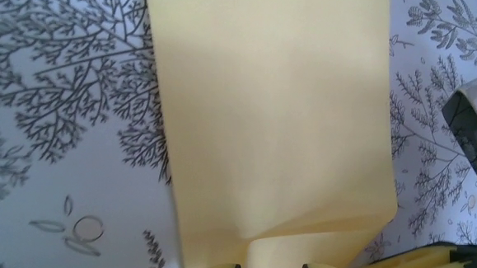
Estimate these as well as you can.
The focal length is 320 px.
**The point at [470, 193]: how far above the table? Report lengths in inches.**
Relative to the table, the height of the point at [470, 193] is 0.0 in.

